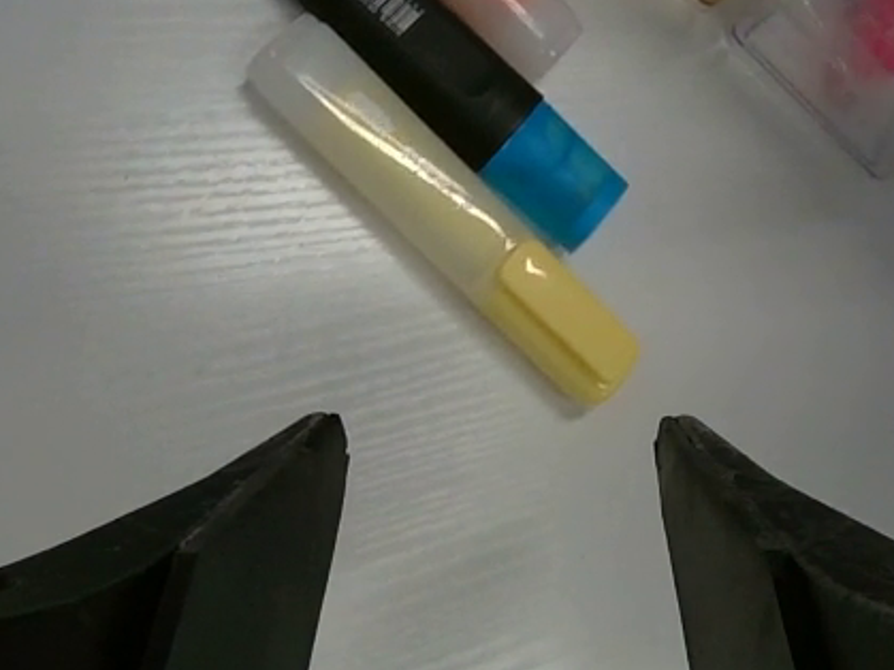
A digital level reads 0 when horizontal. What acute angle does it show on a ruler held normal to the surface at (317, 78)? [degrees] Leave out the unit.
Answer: 76
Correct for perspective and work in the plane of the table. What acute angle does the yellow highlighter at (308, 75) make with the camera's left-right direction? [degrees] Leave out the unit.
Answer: 42
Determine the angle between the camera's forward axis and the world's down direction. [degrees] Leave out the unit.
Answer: 20
